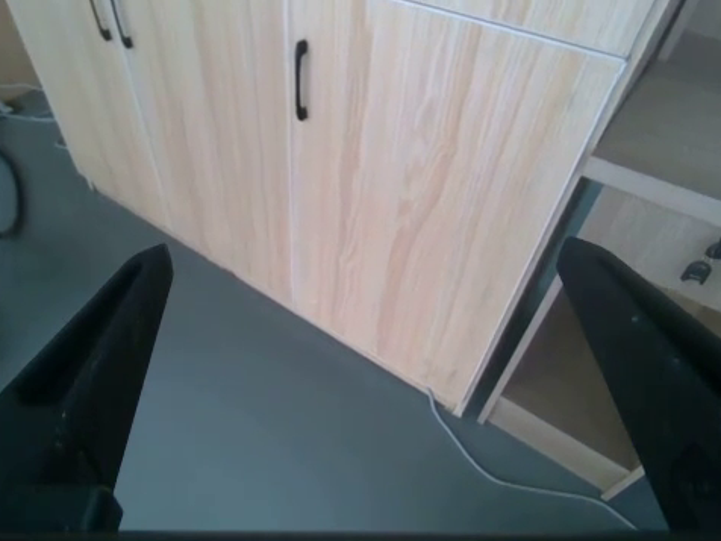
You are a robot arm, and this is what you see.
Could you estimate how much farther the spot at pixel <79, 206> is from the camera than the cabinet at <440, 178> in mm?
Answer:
~637 millimeters.
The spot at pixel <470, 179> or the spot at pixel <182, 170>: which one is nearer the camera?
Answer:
The spot at pixel <470, 179>.
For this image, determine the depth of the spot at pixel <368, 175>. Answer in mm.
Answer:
~789 millimeters.
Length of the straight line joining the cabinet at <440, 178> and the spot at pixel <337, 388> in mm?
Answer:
~577 millimeters.
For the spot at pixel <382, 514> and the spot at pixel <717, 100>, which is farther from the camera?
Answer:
The spot at pixel <382, 514>.
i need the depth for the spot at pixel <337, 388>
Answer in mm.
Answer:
~1114 millimeters.
